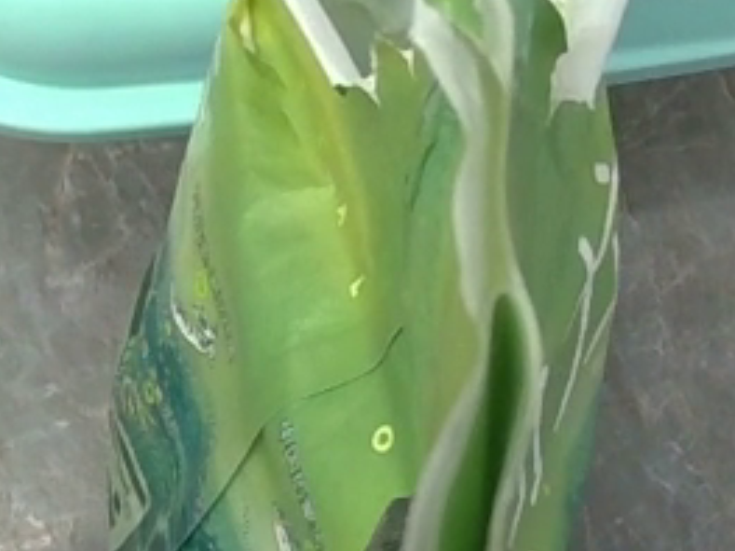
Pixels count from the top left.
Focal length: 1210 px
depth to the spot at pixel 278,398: 19 cm
